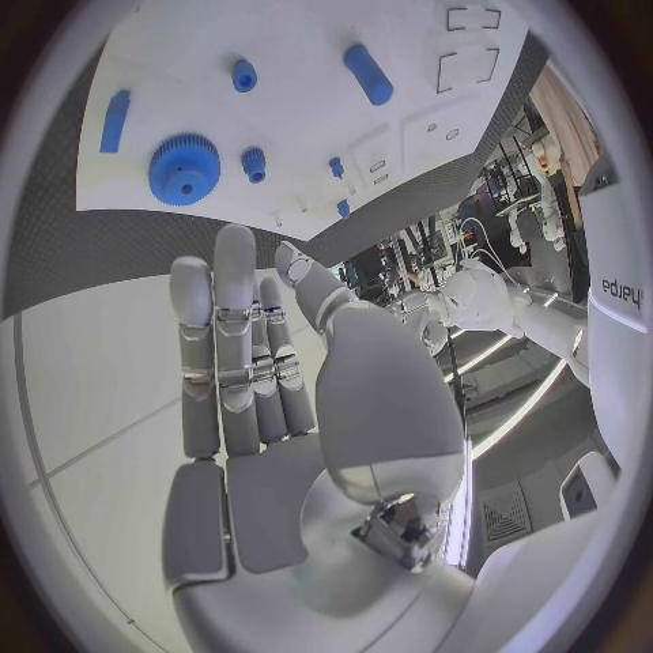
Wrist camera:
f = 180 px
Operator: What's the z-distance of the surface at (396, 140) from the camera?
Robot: I'd say 17.5cm.
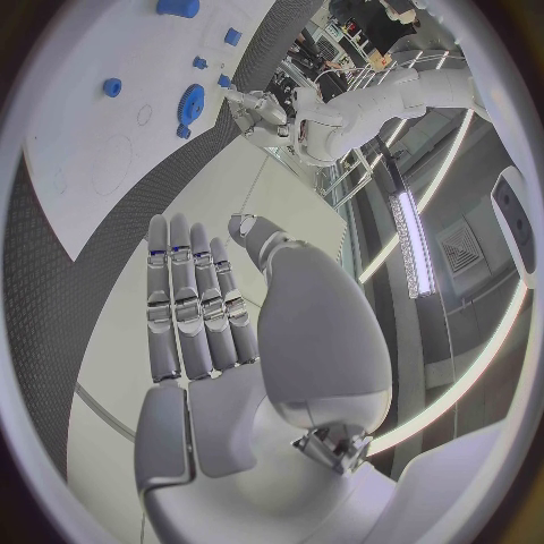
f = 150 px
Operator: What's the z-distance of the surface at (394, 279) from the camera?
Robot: I'd say 184.3cm.
